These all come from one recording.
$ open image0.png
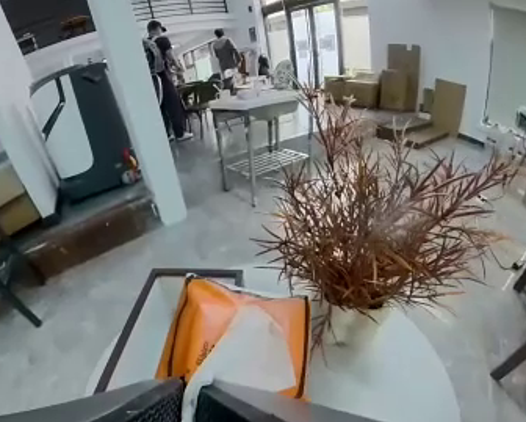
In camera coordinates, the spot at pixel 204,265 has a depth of 140 centimeters.
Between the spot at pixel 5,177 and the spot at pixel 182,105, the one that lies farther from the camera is the spot at pixel 182,105.
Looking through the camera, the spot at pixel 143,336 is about 22 centimeters away.
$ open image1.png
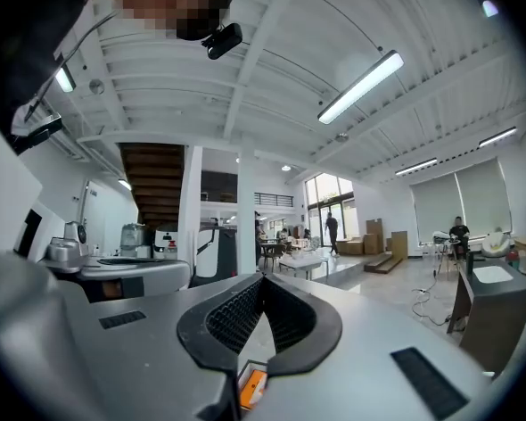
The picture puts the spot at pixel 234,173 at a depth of 741 centimeters.
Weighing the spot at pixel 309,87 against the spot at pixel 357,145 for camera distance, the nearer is the spot at pixel 309,87.
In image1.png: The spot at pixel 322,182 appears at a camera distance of 603 centimeters.
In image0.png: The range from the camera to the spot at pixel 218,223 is 177 centimeters.
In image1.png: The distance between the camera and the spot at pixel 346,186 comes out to 519 centimeters.
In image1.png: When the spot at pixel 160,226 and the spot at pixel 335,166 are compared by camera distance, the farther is the spot at pixel 335,166.
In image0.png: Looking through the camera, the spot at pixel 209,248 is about 153 centimeters away.
